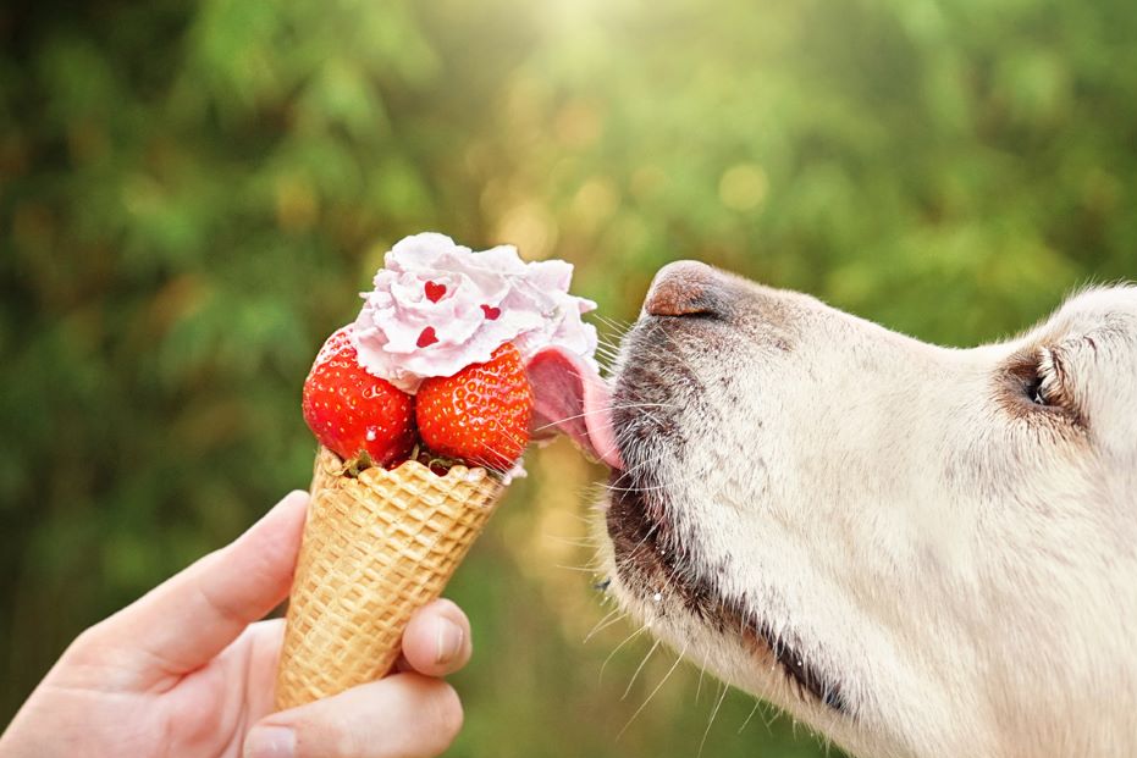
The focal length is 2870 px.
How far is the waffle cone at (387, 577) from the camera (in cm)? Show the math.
Edge pixels: (328, 450), (279, 710)
True size ≈ 7.1 cm
Apparent size = sqrt((328 - 279)^2 + (710 - 450)^2) = 265 px
Depth = focal length * true size / apparent size = 2870 * 7.1 / 265 = 76.9 cm
